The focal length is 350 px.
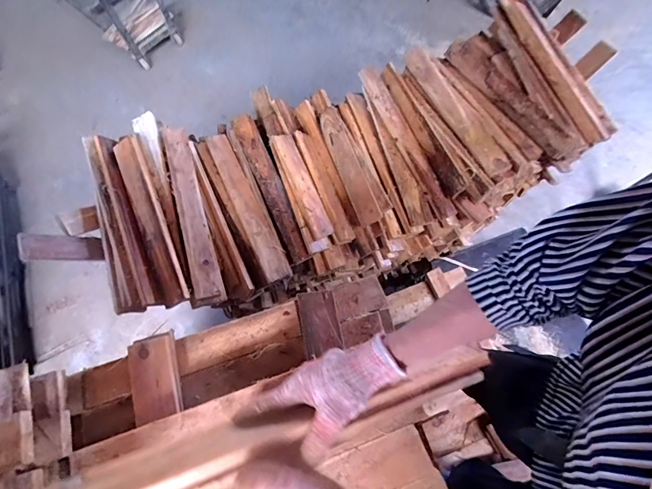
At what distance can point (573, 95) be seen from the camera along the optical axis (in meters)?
1.020

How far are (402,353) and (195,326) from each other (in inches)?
89.01

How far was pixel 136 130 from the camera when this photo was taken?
1054 millimetres

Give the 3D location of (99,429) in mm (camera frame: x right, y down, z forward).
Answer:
(-365, 297, 570)

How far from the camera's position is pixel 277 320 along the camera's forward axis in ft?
2.092

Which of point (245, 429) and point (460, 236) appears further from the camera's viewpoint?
point (460, 236)

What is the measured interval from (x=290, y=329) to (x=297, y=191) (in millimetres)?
471

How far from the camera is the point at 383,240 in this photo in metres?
1.020

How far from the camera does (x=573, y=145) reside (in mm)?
932

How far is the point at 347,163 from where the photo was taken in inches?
40.95

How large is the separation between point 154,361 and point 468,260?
1445 mm

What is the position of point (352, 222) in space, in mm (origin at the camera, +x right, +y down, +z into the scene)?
(75, -65, 1024)

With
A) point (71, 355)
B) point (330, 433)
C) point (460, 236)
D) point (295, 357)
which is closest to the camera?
point (330, 433)

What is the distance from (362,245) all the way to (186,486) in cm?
75.9

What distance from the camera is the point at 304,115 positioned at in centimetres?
112.7

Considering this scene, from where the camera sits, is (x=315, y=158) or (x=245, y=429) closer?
(x=245, y=429)

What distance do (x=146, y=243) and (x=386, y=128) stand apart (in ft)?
2.472

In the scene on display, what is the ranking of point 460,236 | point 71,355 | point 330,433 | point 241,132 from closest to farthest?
1. point 330,433
2. point 241,132
3. point 460,236
4. point 71,355

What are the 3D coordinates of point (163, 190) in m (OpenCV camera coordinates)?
(-0.446, -0.149, 0.971)

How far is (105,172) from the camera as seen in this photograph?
969 mm

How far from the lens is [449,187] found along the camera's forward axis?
1007 millimetres

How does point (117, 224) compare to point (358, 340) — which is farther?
point (117, 224)

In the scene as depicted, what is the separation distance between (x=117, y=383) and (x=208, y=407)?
0.191m
